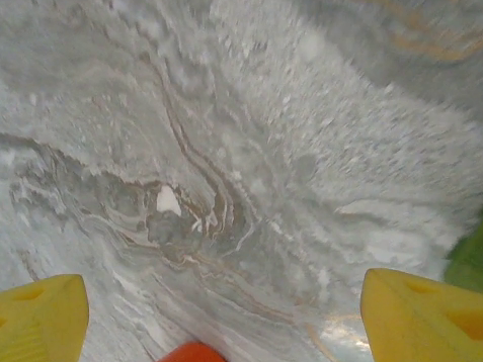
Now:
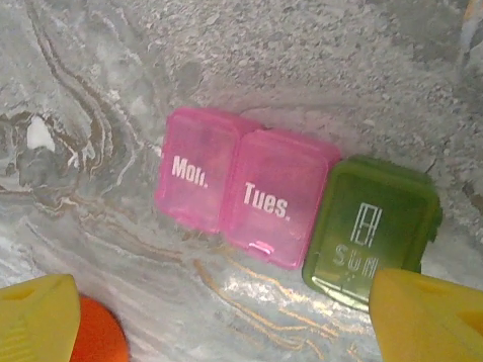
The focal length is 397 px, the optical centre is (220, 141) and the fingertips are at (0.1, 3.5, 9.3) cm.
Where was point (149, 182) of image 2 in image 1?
[265, 251]
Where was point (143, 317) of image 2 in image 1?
out of view
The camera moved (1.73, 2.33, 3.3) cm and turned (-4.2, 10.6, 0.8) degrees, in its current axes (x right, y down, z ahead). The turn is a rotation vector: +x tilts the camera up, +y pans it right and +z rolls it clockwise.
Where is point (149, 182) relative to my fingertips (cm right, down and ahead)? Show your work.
Same point in image 1: (265, 251)
Lens distortion: small
With the camera's turn undone = (265, 251) rotated by (4.2, -10.6, -0.8) degrees = (192, 220)
Disparity in x = 192 - 149 = 43 px
Pixels from centre = 192 - 220 = -28 px
Depth = (focal length * move right - pixels from centre * move ahead) / disparity = (397 * 1.73 - (-28) * 3.3) / 43 = (686.81 - (-92.4)) / 43 = 779.21 / 43 = 18.1 cm
Right of the camera = (x - centre x) * depth / focal length = (149 - 220) * 18.1 / 397 = -3.2 cm
Down from the camera = (y - centre y) * depth / focal length = (182 - 141) * 18.1 / 397 = 1.9 cm
From the fingertips = (right, down, depth) - fingertips = (-3.2, 1.9, 18.1) - (0.1, 3.5, 9.3) = (-3.3, -1.6, 8.8) cm
Would the fingertips close on that exact spot? no
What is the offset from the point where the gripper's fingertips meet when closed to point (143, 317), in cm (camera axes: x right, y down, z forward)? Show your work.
Same point in image 1: out of view, so can't triangulate
Depth by eye: about 18.6 cm
Right of the camera = (x - centre x) * depth / focal length = (143 - 220) * 18.6 / 397 = -3.6 cm
Down from the camera = (y - centre y) * depth / focal length = (317 - 141) * 18.6 / 397 = 8.2 cm
From the fingertips = (right, down, depth) - fingertips = (-3.6, 8.2, 18.6) - (0.1, 3.5, 9.3) = (-3.7, 4.7, 9.3) cm
Would the fingertips close on that exact spot? no
